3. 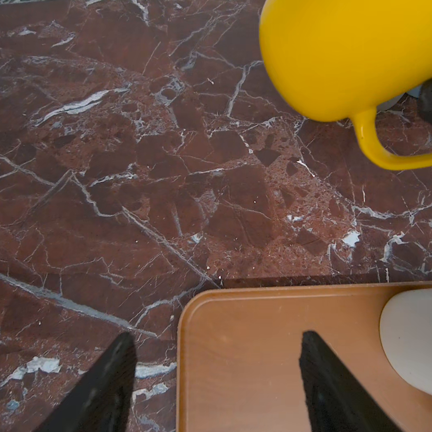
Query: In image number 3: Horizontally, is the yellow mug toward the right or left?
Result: right
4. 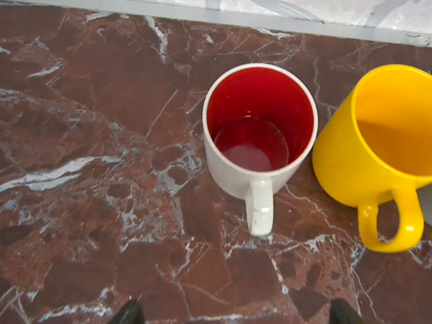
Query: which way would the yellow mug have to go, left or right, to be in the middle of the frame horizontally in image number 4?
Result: left
